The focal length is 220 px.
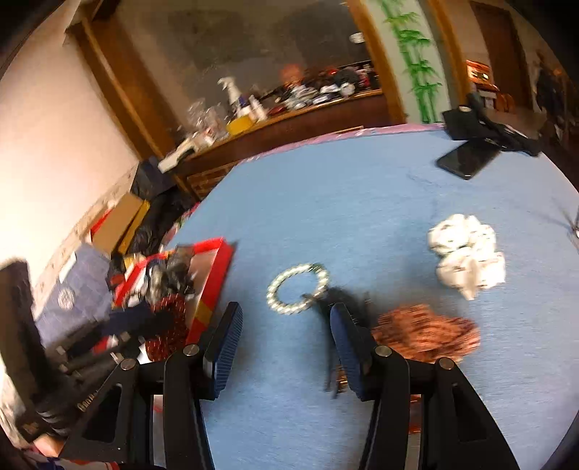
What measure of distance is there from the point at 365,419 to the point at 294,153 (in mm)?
582

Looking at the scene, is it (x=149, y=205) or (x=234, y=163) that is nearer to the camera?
(x=234, y=163)

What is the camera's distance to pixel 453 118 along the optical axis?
0.315 metres

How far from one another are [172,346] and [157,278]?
0.119m

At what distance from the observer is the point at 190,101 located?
0.935 m

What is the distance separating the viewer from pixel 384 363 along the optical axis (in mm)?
67

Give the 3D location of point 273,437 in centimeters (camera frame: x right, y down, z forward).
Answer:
(-1.1, 16.1, 14.1)

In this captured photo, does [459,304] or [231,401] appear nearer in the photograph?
[459,304]

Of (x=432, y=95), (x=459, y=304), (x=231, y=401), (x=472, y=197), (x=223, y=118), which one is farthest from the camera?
(x=223, y=118)

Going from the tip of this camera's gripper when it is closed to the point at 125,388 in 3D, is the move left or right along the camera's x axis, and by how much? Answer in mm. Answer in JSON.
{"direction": "left", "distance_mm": 56}

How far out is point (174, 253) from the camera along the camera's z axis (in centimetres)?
29.3

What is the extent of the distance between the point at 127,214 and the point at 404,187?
118.0cm

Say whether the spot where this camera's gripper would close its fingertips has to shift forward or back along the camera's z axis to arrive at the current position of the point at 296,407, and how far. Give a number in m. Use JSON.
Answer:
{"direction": "forward", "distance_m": 0.027}

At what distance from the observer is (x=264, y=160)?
61.1cm

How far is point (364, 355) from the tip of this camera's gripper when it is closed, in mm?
63

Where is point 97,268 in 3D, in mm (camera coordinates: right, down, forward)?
(-1101, 110, 951)

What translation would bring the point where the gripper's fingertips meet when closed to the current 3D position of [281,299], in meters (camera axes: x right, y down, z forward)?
(-0.006, 0.019, 0.118)

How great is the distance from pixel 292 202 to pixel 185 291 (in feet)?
0.754

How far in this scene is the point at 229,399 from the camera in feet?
0.595

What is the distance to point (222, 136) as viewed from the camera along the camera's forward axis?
82.5cm

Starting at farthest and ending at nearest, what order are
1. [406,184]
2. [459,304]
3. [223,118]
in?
[223,118] > [406,184] > [459,304]

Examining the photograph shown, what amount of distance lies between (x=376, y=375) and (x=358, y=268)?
17.5 centimetres

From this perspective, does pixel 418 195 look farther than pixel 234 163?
No

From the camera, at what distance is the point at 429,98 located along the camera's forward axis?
1.761 feet

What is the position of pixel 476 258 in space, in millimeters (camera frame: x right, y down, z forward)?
(169, 8, 143)

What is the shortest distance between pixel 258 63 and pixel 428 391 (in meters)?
1.027

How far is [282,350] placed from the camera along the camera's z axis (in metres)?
0.203
